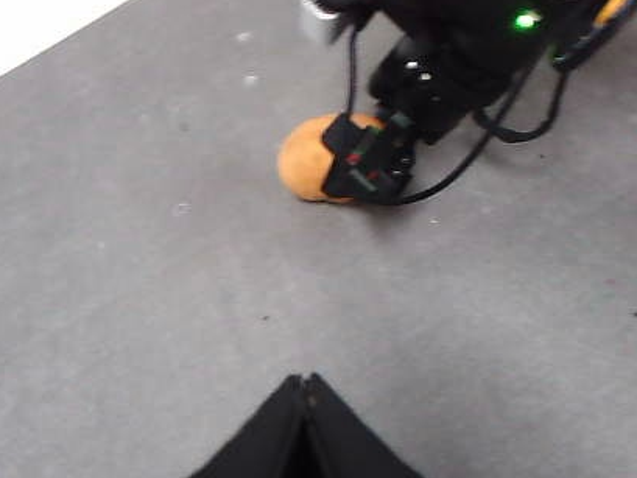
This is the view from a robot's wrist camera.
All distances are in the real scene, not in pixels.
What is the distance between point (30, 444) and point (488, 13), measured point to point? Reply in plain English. Around 40.8 centimeters.
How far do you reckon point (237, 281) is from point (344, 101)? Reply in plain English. About 17.8 centimeters apart.
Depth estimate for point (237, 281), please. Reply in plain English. The depth is 51.4 centimeters.
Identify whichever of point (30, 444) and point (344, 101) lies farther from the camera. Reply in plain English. I'd go with point (344, 101).
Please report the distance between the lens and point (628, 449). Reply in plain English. Close to 35.4 centimeters.
